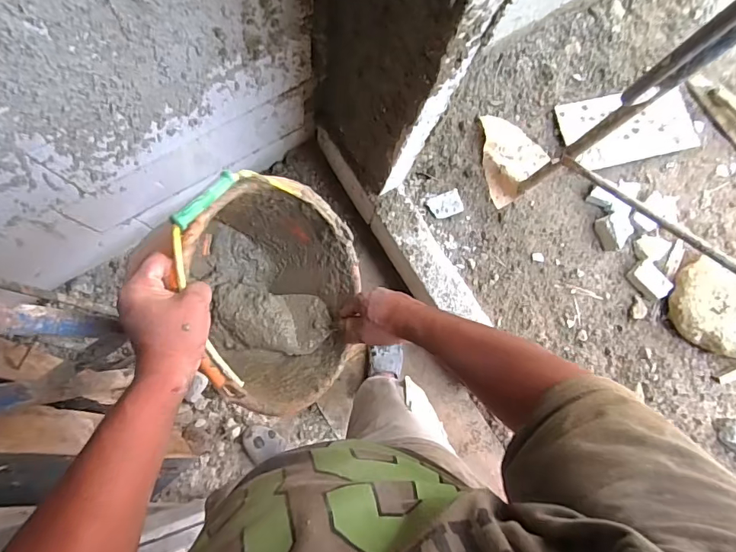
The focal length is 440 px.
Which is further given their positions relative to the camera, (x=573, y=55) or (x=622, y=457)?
(x=573, y=55)

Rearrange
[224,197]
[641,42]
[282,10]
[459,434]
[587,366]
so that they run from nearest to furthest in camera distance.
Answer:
[224,197] → [282,10] → [459,434] → [587,366] → [641,42]

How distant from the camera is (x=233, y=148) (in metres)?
1.09

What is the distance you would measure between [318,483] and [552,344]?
122.9 cm

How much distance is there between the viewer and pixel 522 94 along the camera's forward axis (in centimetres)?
150.1

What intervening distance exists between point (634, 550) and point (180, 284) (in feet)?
1.28

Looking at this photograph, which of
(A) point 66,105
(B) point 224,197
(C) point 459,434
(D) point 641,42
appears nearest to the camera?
(B) point 224,197

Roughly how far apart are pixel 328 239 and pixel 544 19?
1273 millimetres

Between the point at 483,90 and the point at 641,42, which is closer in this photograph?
the point at 483,90

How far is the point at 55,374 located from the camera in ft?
1.97

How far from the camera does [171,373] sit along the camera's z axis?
386mm

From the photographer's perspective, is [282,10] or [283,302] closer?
[283,302]

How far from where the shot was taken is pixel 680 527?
22.6 centimetres

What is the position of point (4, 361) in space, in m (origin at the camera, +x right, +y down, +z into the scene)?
(-0.610, 0.143, 0.739)

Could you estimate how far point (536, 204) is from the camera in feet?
4.82

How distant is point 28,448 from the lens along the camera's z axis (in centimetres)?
69.0

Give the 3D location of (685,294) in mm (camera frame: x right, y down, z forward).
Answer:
(996, 59, 1380)

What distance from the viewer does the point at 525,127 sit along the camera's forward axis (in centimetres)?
150.0

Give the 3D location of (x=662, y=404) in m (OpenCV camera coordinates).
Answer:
(0.922, 0.402, 1.378)

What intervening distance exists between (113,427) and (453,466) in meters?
0.39

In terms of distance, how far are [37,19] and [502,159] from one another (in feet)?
4.05

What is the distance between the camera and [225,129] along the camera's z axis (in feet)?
3.24

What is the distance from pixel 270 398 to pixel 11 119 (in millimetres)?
555
